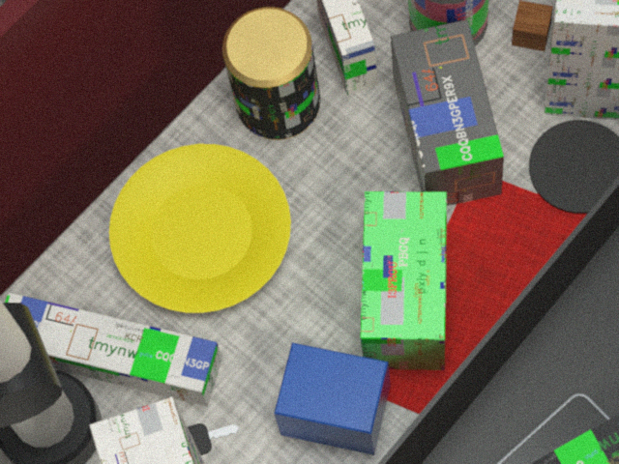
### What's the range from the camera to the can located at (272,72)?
About 1.47 metres

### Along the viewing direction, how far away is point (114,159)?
About 1.76 metres

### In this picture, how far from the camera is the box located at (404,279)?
About 1.43 metres

